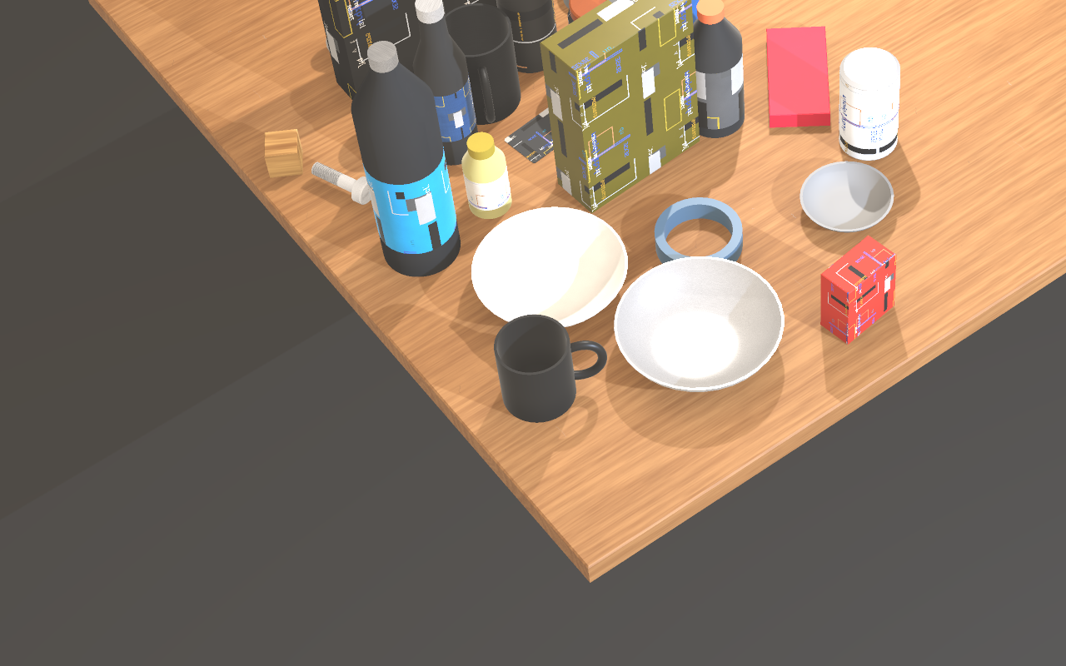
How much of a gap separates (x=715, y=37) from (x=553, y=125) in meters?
0.204

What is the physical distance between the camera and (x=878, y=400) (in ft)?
10.556

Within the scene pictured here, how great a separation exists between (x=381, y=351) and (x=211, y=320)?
26.6 centimetres

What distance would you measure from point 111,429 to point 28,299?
293mm

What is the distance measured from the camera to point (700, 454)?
2415mm

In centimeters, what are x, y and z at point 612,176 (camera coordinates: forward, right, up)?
(261.2, 8.9, 17.6)

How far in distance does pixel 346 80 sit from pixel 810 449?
2.836 ft

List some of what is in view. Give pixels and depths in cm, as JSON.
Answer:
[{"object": "can", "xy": [869, 103], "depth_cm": 256.2}]

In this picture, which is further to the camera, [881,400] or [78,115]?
[78,115]

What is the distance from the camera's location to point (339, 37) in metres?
2.689

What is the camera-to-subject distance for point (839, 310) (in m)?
2.452

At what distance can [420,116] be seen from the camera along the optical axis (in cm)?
241.9

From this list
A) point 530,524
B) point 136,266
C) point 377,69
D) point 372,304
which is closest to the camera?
point 377,69

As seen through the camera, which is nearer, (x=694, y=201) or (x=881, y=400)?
(x=694, y=201)

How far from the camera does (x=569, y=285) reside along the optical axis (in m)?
2.565

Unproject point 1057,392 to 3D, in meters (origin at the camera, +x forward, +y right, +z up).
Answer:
(3.198, 0.718, -0.082)

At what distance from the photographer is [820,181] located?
261.3 centimetres

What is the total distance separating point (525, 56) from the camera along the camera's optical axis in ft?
9.006
